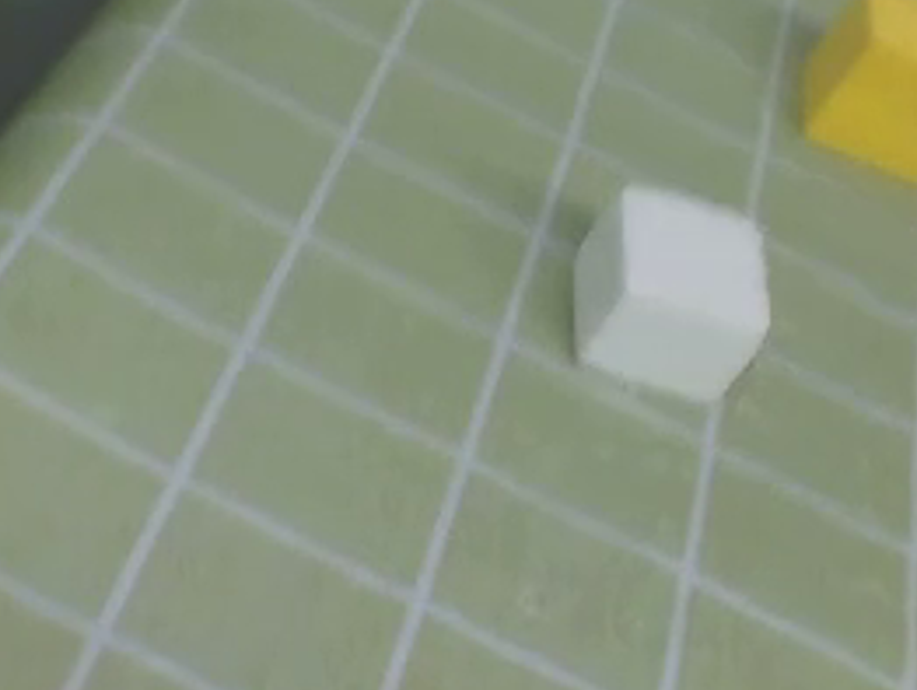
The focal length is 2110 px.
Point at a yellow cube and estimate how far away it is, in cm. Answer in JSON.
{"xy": [894, 75], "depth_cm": 57.1}
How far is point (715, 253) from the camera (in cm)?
46.6
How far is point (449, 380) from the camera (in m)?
0.446
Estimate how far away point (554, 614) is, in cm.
40.5
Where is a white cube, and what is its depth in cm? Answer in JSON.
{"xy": [670, 285], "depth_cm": 45.5}
